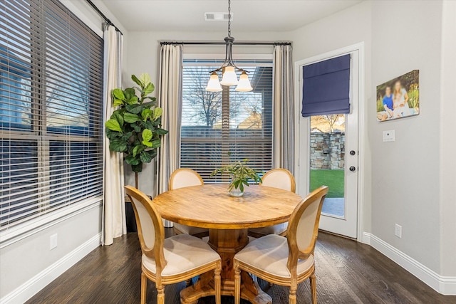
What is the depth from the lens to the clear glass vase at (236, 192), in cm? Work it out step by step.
Edge pixels: (228, 192), (243, 192)
Real size across the line of sight ≈ 13.7 cm
Apparent size = 243 - 228 = 15 px
Focal length ≈ 240 px
Depth = focal length × real size / apparent size = 240 × 13.7 / 15 = 219.2 cm
